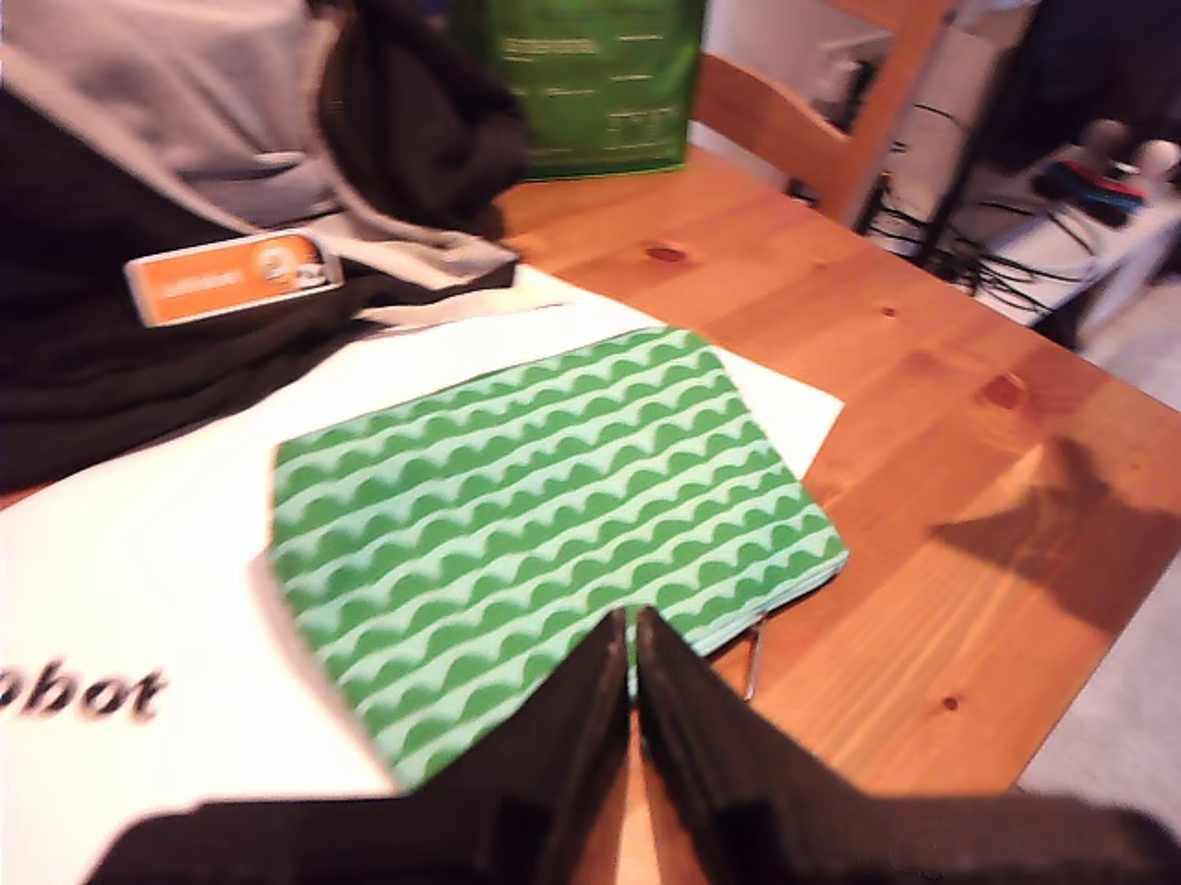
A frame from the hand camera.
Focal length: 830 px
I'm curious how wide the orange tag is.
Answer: 0.038 metres.
